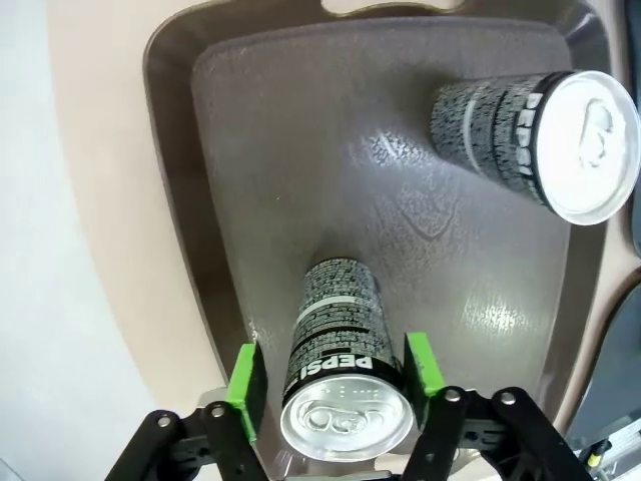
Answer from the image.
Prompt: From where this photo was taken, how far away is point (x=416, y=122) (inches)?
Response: Roughly 7.8 in from the viewpoint.

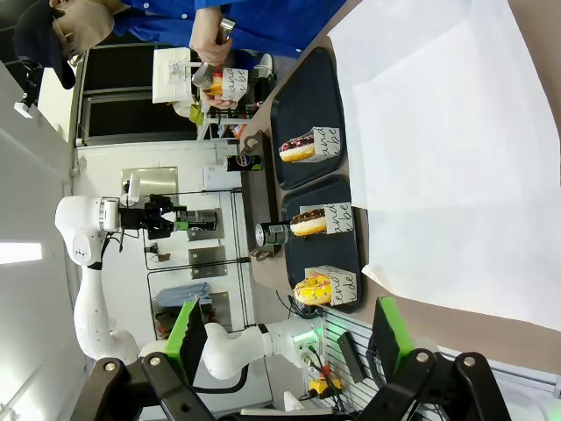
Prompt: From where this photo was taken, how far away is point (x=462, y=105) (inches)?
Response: Roughly 12.4 in from the viewpoint.

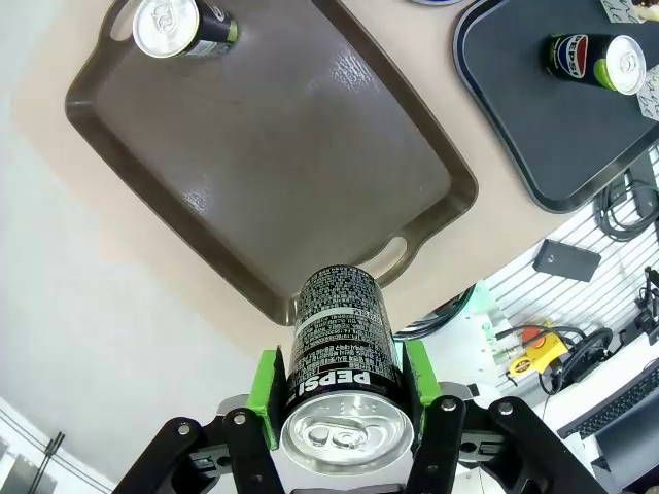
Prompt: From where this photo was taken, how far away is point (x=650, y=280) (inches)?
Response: Roughly 20.5 in from the viewpoint.

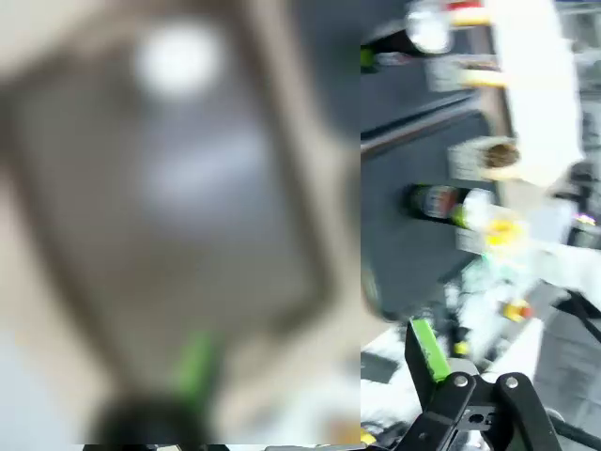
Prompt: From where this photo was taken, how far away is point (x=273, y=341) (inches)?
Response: Roughly 16.0 in from the viewpoint.

